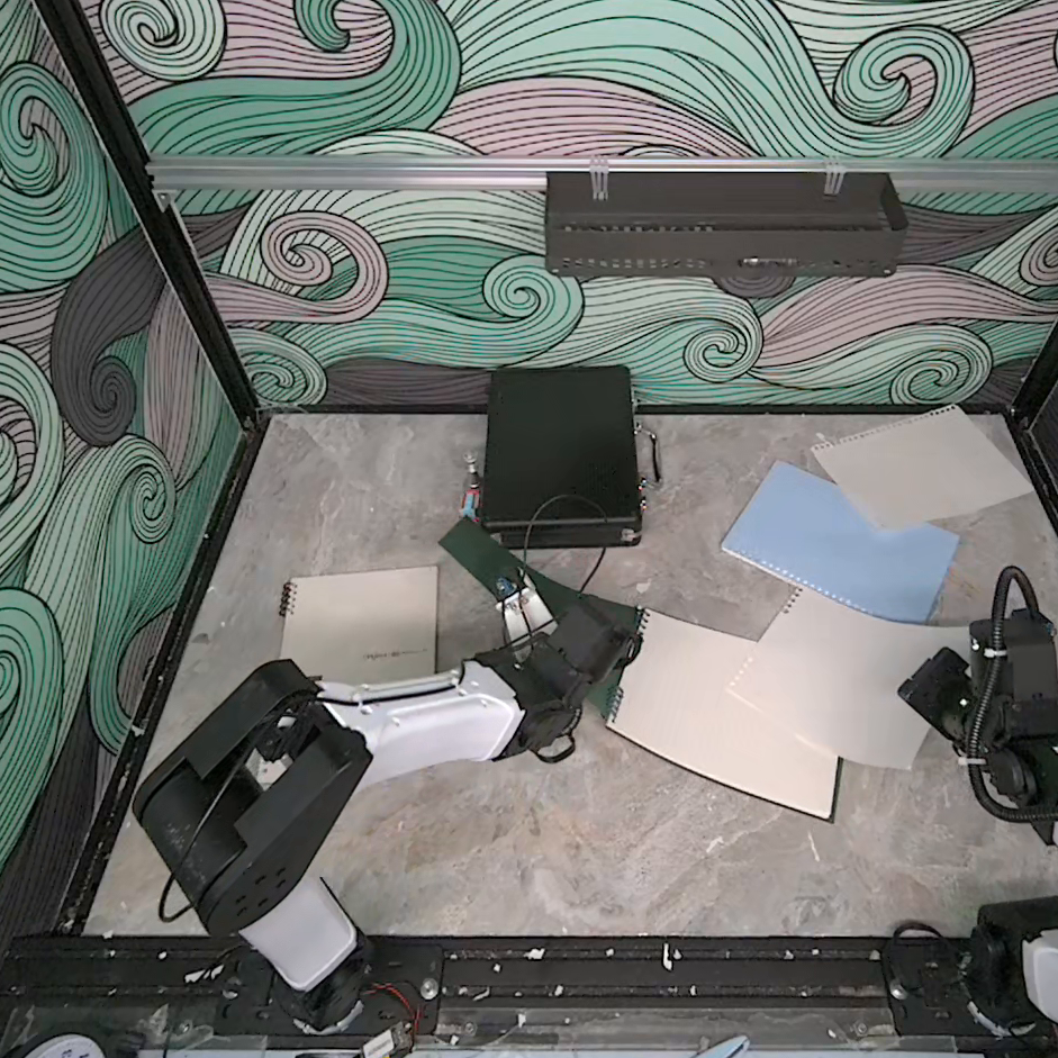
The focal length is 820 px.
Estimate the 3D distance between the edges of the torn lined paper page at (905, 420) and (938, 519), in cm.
18.0
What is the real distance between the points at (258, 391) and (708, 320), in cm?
69.2
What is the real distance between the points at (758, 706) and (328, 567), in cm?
56.6
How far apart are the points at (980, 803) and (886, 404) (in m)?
0.767
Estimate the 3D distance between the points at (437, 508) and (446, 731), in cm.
58.5
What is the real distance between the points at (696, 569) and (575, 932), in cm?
44.6
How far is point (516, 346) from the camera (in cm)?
117.5
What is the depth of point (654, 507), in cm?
112.0
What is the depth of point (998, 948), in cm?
66.0
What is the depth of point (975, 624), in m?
0.695
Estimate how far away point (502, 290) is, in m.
1.134
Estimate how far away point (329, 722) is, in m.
0.494
